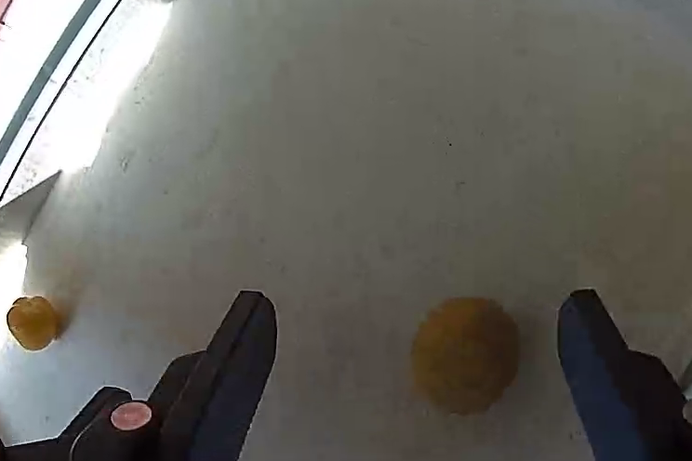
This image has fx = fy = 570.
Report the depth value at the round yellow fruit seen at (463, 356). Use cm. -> In this image, the depth of the round yellow fruit seen at (463, 356) is roughly 11.9 cm.
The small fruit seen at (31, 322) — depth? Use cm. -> The small fruit seen at (31, 322) has a depth from the camera of 16.5 cm.
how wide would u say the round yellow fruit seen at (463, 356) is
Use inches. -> To fit around the round yellow fruit seen at (463, 356), the fingers should spread 1.0 in.
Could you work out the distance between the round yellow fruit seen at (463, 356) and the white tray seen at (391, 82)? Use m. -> Taking depth into account, the round yellow fruit seen at (463, 356) and the white tray seen at (391, 82) are 0.081 m apart.
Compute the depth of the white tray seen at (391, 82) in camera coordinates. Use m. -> From where the picture was taken, the white tray seen at (391, 82) is about 0.165 m away.
